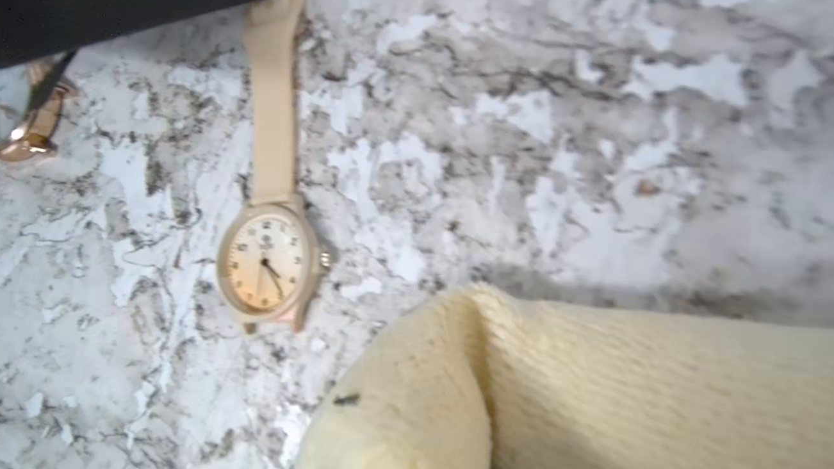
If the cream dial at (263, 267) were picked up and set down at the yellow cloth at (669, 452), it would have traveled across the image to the right.
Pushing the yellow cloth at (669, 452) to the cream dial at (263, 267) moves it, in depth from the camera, farther
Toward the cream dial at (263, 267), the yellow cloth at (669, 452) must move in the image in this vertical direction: up.
